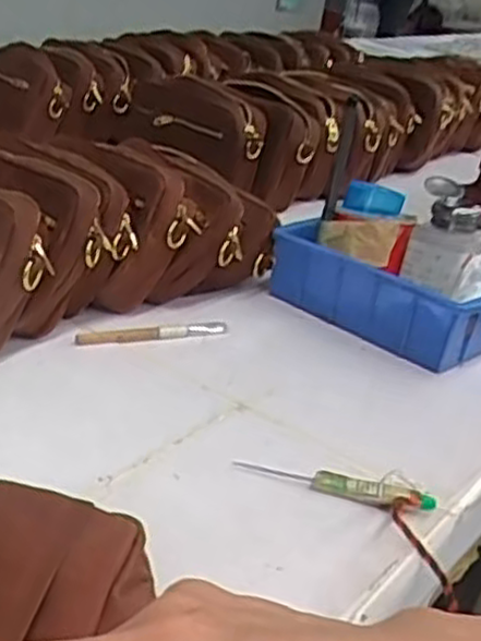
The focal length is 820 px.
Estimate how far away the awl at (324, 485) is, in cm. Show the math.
Edge pixels: (235, 465), (433, 495)
Real span ≈ 12.0 cm
Span in pixels = √((433 − 235)² + (495 − 465)²) = 200 px
Distance from the camera = focal length × real span ÷ span in pixels = 820 × 12.0 ÷ 200 = 49.2 cm
